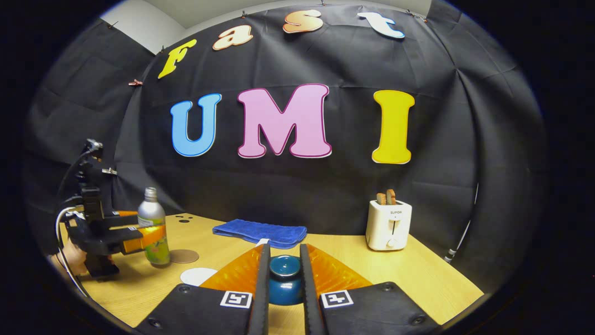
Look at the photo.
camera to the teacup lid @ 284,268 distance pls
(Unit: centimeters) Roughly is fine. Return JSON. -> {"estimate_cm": 10}
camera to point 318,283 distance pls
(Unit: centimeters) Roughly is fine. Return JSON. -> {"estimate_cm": 8}
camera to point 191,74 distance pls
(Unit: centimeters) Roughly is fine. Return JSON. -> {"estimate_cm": 80}
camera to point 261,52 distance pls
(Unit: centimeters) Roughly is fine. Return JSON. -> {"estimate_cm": 72}
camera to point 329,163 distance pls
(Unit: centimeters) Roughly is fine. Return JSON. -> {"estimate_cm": 67}
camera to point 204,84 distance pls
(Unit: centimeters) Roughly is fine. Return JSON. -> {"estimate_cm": 78}
